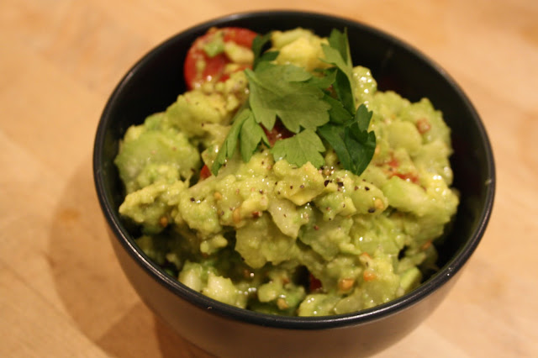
The longest visible dimension of the cherry tomato half at (216, 60) is 29 mm.
The estimated width of the green herb garnish is 42 mm.
The real-world width of the bowl rim is close to 105 mm.
The mashed avocado is roughly 98 mm across.
